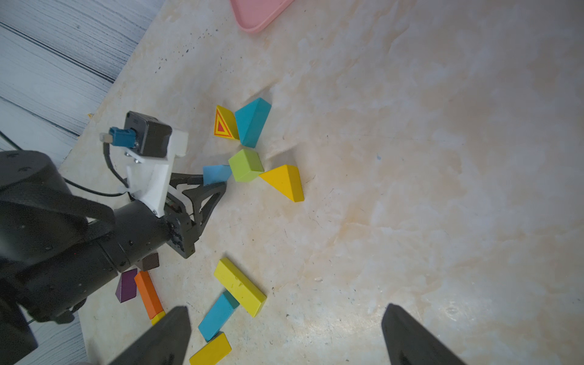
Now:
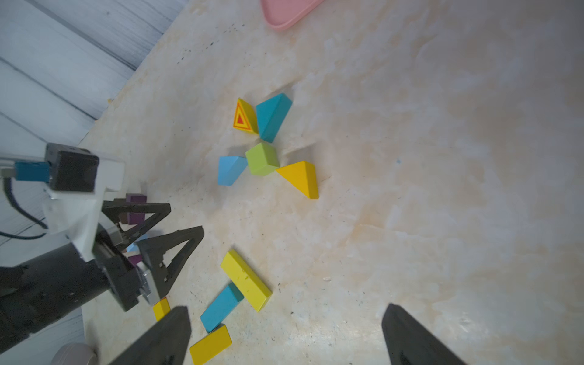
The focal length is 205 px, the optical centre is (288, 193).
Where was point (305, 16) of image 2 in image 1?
[277, 17]
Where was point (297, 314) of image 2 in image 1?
[292, 316]
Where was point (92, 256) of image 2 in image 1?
moved
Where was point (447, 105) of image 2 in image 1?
[421, 98]
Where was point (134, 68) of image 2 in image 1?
[112, 81]
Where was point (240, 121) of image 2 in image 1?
[220, 129]
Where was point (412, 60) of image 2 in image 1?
[385, 55]
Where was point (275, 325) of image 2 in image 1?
[272, 329]
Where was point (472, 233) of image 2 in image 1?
[453, 224]
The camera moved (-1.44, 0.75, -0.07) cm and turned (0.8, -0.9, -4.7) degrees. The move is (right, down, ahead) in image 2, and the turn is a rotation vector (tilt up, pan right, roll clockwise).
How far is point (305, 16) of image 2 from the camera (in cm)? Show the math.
In image 1: (277, 17)
Lens distortion: small, but non-square pixels can throw off triangulation
Estimated depth ≈ 26.1 cm
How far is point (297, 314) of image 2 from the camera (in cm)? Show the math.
In image 1: (292, 316)
Lens distortion: small, but non-square pixels can throw off triangulation
Estimated depth ≈ 26.9 cm
